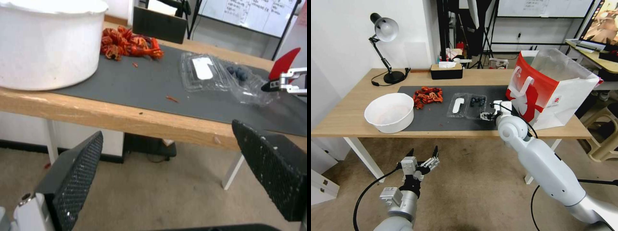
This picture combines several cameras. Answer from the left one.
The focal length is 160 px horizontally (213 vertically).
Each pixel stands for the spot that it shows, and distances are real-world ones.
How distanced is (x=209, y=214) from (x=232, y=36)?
98.73 inches

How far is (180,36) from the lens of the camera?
0.68 meters

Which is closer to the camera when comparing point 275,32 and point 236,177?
point 236,177

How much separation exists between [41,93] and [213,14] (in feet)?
8.95

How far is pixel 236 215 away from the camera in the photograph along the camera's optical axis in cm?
107.2

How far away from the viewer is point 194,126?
0.820 ft

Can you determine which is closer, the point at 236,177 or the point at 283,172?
the point at 283,172

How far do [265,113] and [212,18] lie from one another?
251.2 cm

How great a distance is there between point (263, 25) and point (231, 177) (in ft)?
7.60

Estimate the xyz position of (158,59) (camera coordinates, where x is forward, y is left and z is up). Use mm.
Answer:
(449, -16, 123)

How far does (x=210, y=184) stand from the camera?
121.0cm

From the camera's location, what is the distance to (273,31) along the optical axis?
252.6cm

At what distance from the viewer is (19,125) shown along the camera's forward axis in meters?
1.01

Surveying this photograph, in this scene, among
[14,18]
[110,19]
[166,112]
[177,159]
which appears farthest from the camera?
[177,159]

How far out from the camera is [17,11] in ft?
0.54

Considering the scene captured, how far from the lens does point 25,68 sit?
0.20 metres

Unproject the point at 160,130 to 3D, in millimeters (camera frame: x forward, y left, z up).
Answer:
(241, -11, -17)

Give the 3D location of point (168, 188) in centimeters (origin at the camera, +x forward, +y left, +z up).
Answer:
(111.0, -11.3, -38.3)

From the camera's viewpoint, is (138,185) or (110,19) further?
(138,185)

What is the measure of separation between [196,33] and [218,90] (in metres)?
2.62

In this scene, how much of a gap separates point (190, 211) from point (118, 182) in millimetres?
504

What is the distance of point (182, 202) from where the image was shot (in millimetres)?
1053

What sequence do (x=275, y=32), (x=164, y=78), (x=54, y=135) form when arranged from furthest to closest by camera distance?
(x=275, y=32) > (x=54, y=135) > (x=164, y=78)
